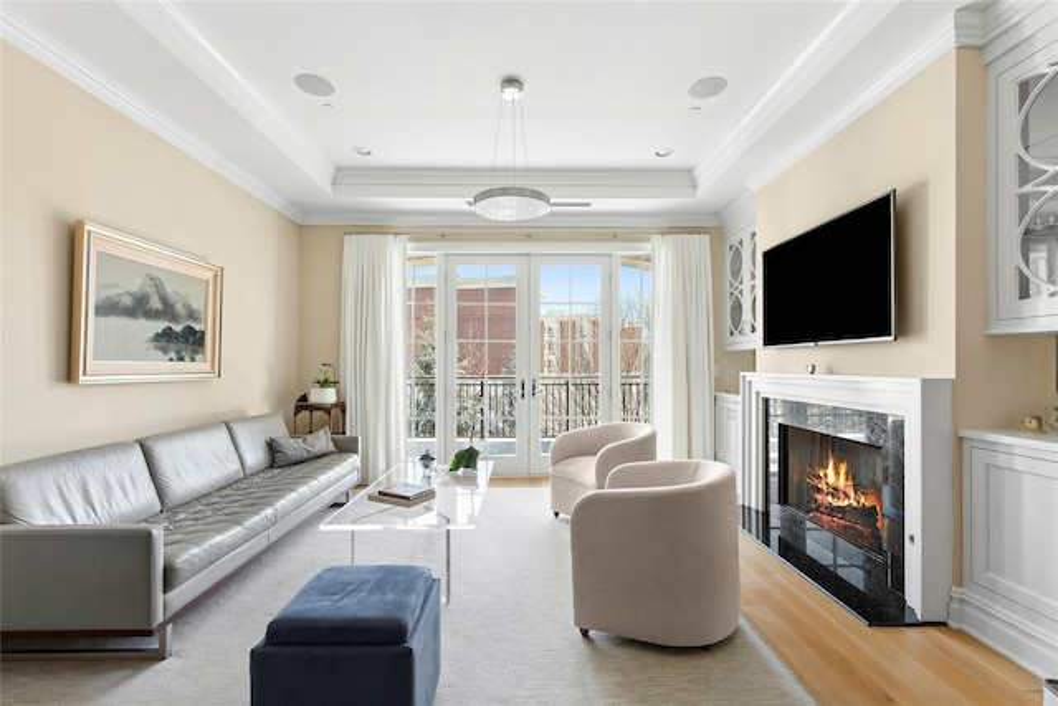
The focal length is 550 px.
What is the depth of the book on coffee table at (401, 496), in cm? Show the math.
Edges: (372, 492), (433, 498)
True size: about 35.5 cm
Apparent size = sqrt((433 - 372)^2 + (498 - 492)^2) = 61 px
Distance = focal length * true size / apparent size = 550 * 35.5 / 61 = 320.1 cm
